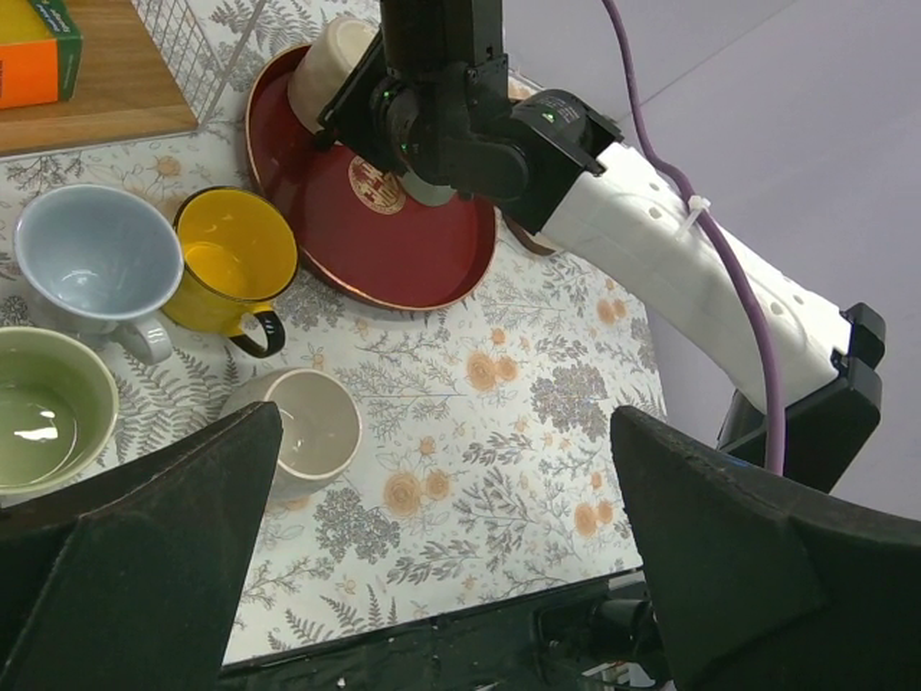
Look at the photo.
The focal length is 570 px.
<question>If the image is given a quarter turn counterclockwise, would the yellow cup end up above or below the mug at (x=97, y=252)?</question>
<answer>above</answer>
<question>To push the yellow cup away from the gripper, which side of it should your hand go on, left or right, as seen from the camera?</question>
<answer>right</answer>
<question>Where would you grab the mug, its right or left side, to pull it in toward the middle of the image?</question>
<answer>right</answer>
